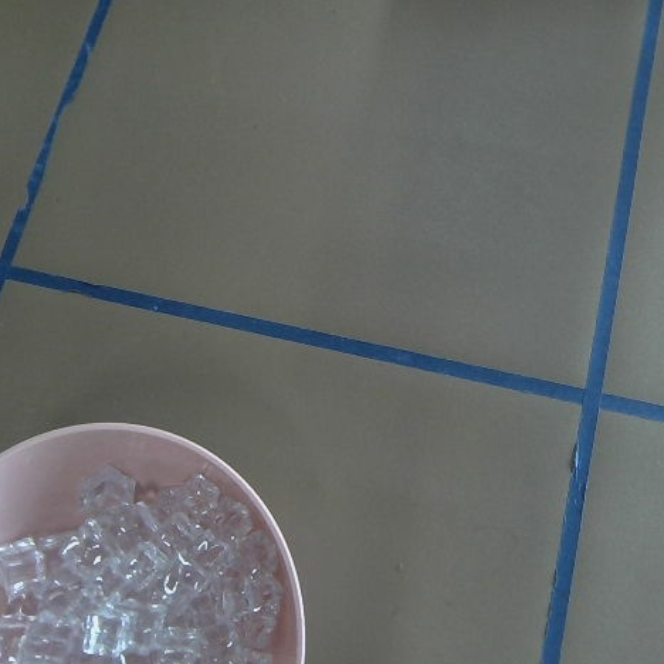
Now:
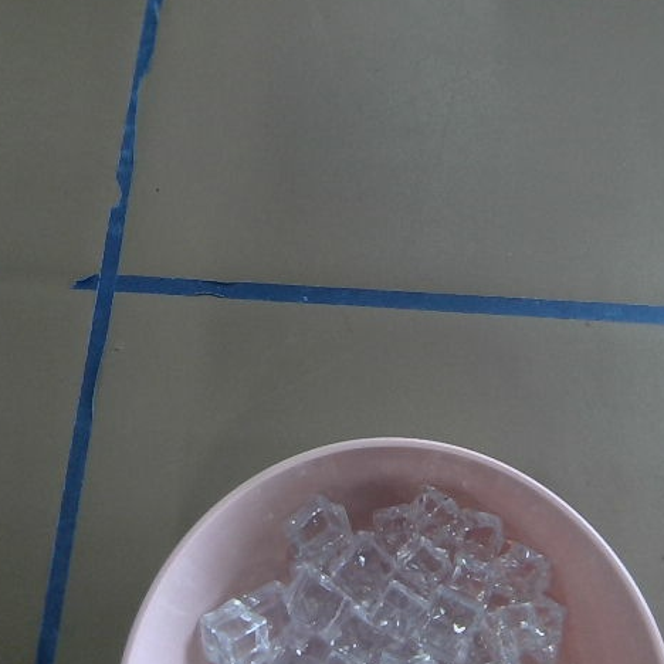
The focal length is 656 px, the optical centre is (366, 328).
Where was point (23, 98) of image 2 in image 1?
out of view
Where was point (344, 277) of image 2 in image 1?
[190, 294]
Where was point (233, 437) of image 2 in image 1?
[73, 412]
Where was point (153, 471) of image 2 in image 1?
[5, 429]
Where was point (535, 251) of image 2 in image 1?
[350, 297]
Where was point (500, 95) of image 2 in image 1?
[350, 162]
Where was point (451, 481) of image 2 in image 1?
[205, 470]
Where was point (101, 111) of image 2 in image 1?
[27, 129]
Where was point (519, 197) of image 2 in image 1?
[347, 250]
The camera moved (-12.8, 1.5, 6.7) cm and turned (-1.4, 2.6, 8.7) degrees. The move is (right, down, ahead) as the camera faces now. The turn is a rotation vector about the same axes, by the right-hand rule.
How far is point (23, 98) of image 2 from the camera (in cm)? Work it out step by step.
Same point in image 1: out of view, so can't triangulate
Estimated depth ≈ 39.9 cm
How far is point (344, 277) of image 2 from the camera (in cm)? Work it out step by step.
Same point in image 1: (190, 294)
Lens distortion: small
Corrected for the turn = (190, 294) rotated by (1.4, -2.6, -8.7) degrees = (153, 307)
Disparity in x = 153 − 344 = -191 px
Pixels from centre = 153 − 366 = -213 px
Depth = (focal length × move right − pixels from centre × move ahead) ÷ disparity = (656 × (-12.8) − (-213) × 6.7) ÷ (-191) = (-8396.8 − (-1427.1)) ÷ (-191) = -6969.7 ÷ (-191) = 36.5 cm
